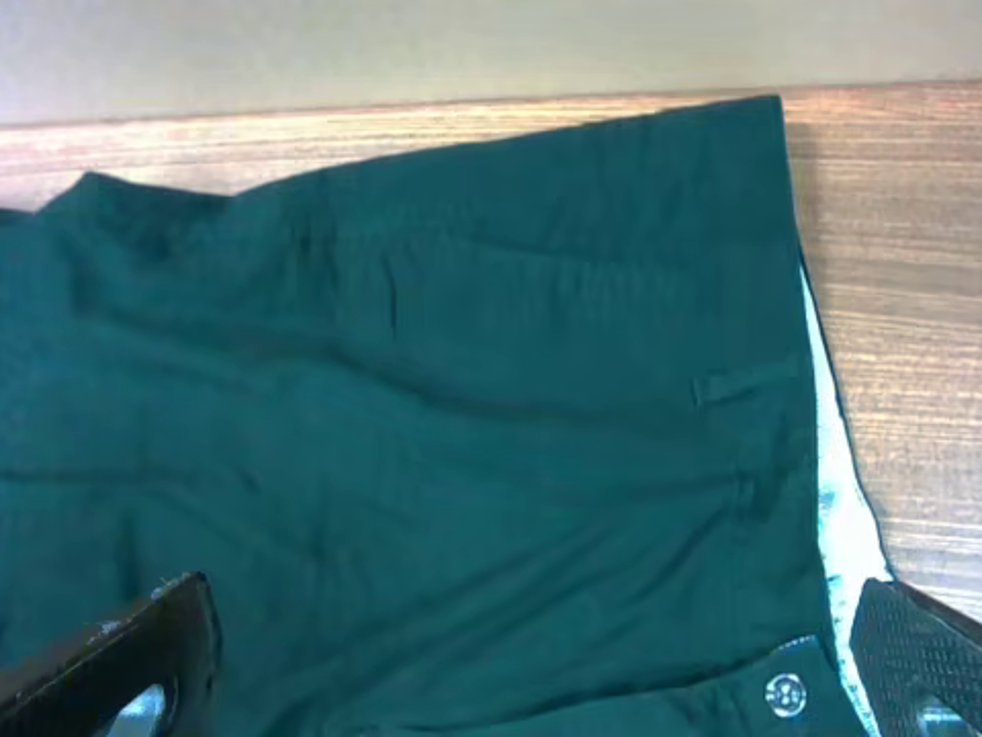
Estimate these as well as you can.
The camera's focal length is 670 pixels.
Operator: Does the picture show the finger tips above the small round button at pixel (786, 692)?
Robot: Yes.
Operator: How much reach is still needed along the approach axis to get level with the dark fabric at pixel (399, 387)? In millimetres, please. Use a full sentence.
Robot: The forward offset of the dark fabric at pixel (399, 387) from the gripper's fingertips along the approach axis is 213 millimetres.
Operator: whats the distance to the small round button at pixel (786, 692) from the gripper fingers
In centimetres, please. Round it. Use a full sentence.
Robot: Measured at the fingertips, my distance to the small round button at pixel (786, 692) is 20 centimetres.
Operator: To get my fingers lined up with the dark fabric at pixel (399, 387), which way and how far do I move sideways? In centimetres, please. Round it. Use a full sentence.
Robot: To line the gripper up with the dark fabric at pixel (399, 387), it needs to move 7 centimetres to the left.
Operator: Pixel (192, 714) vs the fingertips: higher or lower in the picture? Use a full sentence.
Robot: In the picture, pixel (192, 714) appears lower than the fingertips.
